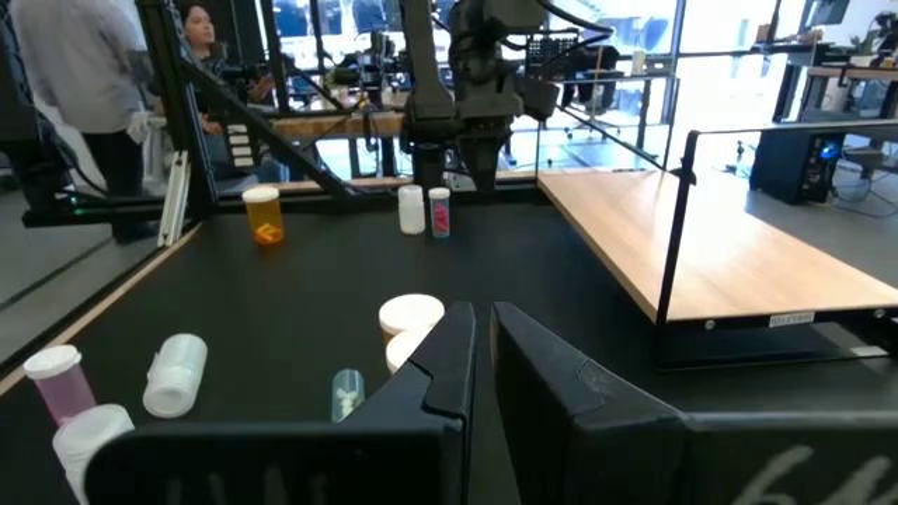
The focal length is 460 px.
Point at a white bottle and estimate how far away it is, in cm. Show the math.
Position in the image: (413, 226)
Endpoints: (411, 185), (411, 233)
Apparent size = 233 - 185 = 48 px
Physical size: about 6.8 cm
Distance from the camera = focal length * physical size / apparent size = 460 * 6.8 / 48 = 65.2 cm
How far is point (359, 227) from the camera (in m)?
0.674
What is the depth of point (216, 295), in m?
0.499
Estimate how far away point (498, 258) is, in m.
0.563
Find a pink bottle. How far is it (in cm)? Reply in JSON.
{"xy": [48, 371], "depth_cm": 25.1}
